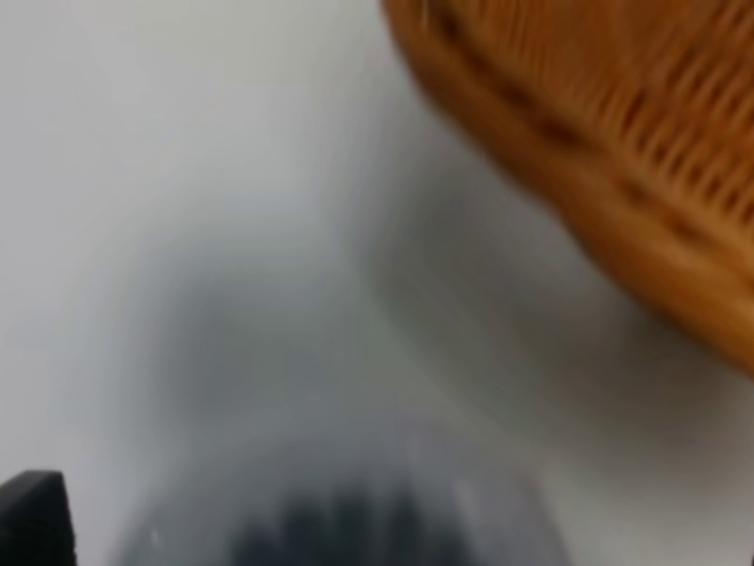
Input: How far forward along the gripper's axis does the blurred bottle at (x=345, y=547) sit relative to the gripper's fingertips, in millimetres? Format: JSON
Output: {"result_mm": 76}
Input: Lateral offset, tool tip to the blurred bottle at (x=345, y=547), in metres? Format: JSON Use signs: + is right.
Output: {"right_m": -0.014}
